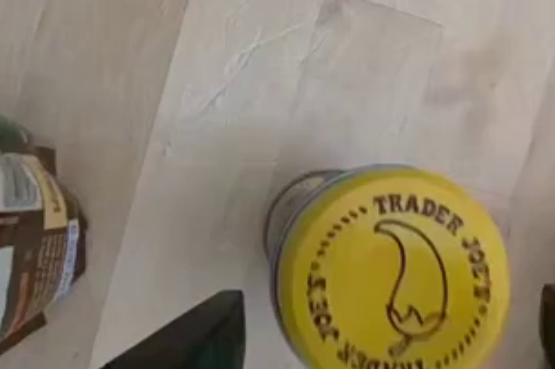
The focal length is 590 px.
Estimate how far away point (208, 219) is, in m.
0.217
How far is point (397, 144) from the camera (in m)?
0.225
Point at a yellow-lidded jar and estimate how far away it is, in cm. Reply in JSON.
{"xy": [392, 284], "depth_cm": 11.8}
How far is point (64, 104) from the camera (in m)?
0.207
